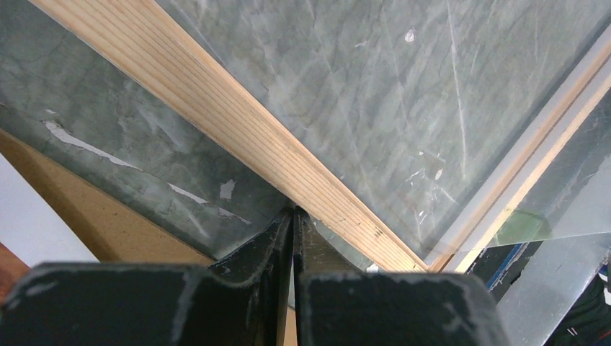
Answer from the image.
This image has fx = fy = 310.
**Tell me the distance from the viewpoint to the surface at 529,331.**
507mm

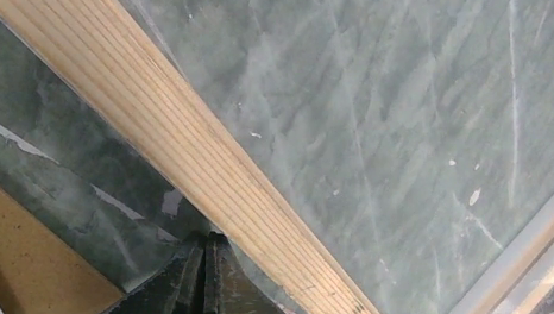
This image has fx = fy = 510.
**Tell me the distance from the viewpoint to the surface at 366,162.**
179mm

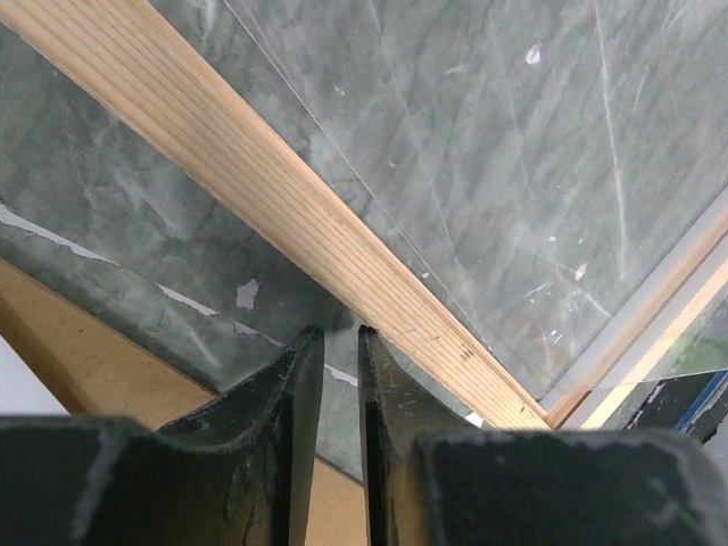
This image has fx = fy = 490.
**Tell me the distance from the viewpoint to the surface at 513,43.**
145mm

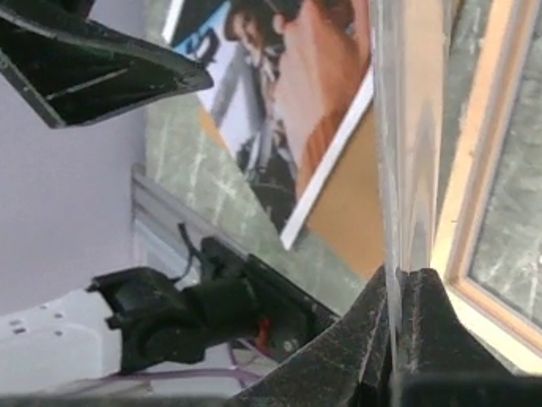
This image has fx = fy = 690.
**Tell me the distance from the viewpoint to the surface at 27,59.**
363mm

